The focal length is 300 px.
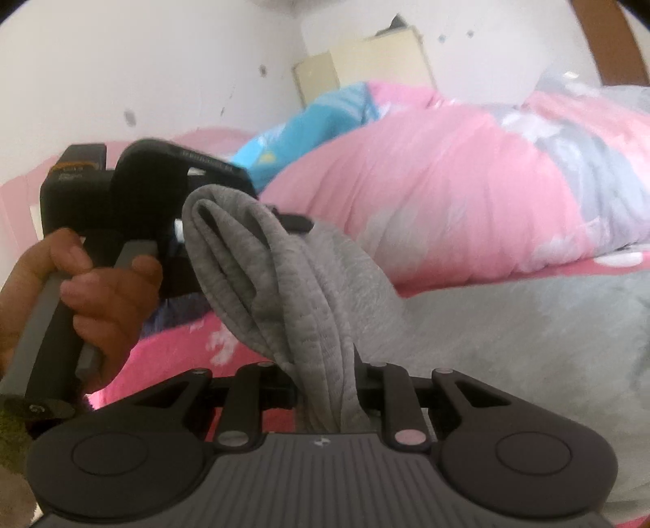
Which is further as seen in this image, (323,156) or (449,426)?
(323,156)

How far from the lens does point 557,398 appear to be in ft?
0.458

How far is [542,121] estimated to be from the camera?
314 mm

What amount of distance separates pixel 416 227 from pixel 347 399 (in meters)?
0.282

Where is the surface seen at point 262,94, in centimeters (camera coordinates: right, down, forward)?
(-40.4, -124.1, 172.7)

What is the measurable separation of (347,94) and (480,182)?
25.6cm

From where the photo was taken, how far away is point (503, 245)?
12.33 inches

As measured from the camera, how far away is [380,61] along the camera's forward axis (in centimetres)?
176.1

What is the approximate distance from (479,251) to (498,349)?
16.5 centimetres

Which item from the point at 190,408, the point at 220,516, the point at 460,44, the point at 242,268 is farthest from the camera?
the point at 460,44

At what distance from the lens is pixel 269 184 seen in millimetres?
398

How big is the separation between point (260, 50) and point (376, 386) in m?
2.444

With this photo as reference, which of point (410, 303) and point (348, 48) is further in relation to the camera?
point (348, 48)

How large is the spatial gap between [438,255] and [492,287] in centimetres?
10.2

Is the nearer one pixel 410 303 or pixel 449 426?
pixel 449 426

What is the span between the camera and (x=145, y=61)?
0.973m

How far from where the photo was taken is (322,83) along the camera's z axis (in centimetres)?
200.0

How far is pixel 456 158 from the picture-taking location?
1.080 ft

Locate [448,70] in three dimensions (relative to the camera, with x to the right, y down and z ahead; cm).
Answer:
(99.6, -166.8, 182.9)

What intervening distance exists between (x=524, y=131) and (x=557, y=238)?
0.511ft

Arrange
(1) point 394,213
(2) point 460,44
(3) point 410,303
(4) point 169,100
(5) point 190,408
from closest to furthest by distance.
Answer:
(5) point 190,408 → (3) point 410,303 → (1) point 394,213 → (4) point 169,100 → (2) point 460,44

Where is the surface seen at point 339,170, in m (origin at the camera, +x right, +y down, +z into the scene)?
(0.021, -0.139, 0.368)

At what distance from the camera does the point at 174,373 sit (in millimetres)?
309
